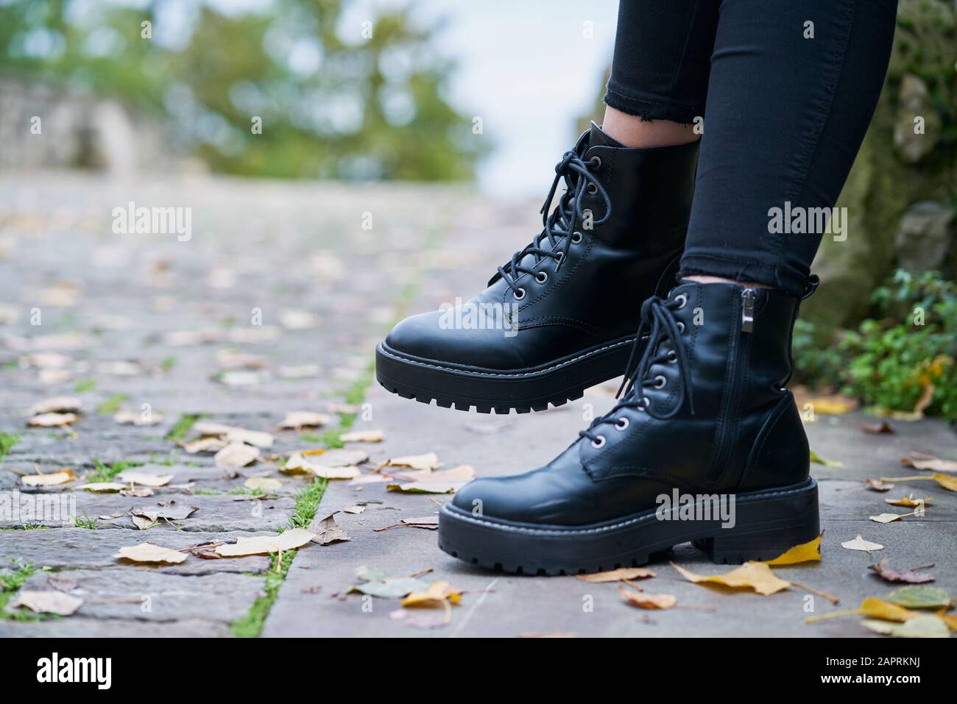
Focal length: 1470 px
longer object the boot zipper seen at (732, 388) vs the black leather boot seen at (665, 452): The black leather boot
longer object the chunky lug sole seen at (634, 535) vs the boot heel seen at (765, 526): The chunky lug sole
the boot heel seen at (765, 526) range from camera: 110.9 cm
